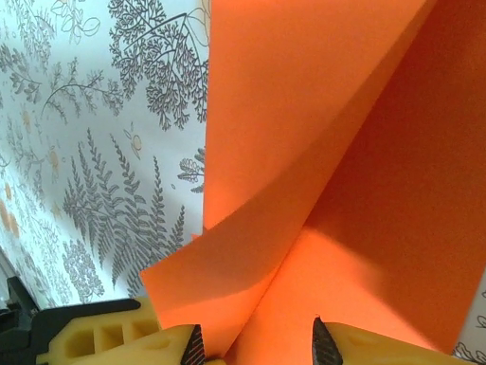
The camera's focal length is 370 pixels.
<question>Relative to the gripper's current aim, how far over and up or down is the orange sheet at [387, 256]?
A. left 0.035 metres / up 0.015 metres
B. right 0.035 metres / up 0.015 metres</question>
<answer>B</answer>
<question>What advance is still needed to bring the fingertips level with the orange sheet?</question>
<answer>0.014 metres</answer>
